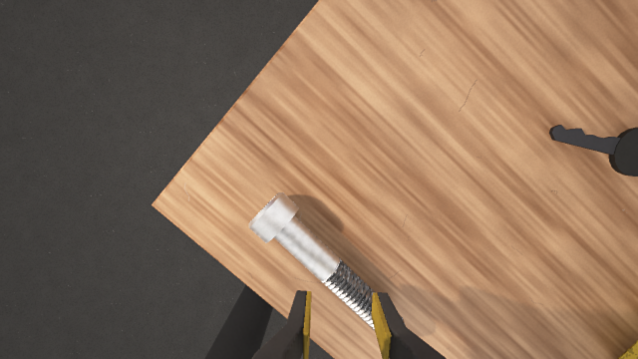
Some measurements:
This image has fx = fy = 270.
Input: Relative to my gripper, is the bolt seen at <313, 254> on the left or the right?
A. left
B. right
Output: A
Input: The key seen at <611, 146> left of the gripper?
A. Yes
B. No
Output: B
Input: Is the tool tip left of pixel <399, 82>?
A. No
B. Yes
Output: B
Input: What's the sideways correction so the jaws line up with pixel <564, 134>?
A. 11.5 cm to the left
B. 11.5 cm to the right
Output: B
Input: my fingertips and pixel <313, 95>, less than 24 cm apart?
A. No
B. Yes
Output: B
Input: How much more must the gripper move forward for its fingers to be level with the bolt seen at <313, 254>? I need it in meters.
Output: 0.023 m
